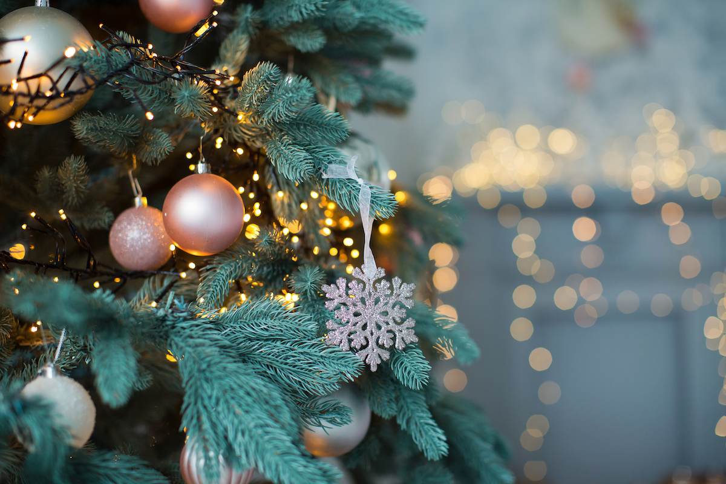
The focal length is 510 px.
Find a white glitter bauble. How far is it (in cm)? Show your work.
Position in the image: (66, 404)
Edge pixels: (40, 376), (92, 432)
Size in pixels = √((92 − 40)² + (432 − 376)²) = 76 px
True size ≈ 6.0 cm
Distance = focal length × true size ÷ size in pixels = 510 × 6.0 ÷ 76 = 40.3 cm
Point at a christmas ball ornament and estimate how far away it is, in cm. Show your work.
Position in the image: (203, 213)
Edge pixels: (202, 163), (204, 255)
Size in pixels = √((204 − 202)² + (255 − 163)²) = 92 px
True size ≈ 8.6 cm
Distance = focal length × true size ÷ size in pixels = 510 × 8.6 ÷ 92 = 47.7 cm
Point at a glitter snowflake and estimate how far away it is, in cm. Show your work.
Position in the image: (370, 316)
Edge pixels: (340, 277), (399, 349)
Size in pixels = √((399 − 340)² + (349 − 277)²) = 93 px
True size ≈ 8.8 cm
Distance = focal length × true size ÷ size in pixels = 510 × 8.8 ÷ 93 = 48.3 cm
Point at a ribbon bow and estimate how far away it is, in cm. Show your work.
Position in the image: (362, 207)
Edge pixels: (348, 160), (374, 273)
Size in pixels = √((374 − 348)² + (273 − 160)²) = 116 px
True size ≈ 10.5 cm
Distance = focal length × true size ÷ size in pixels = 510 × 10.5 ÷ 116 = 46.2 cm
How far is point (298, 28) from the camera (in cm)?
57.2
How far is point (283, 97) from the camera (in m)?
0.455
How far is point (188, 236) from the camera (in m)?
0.478
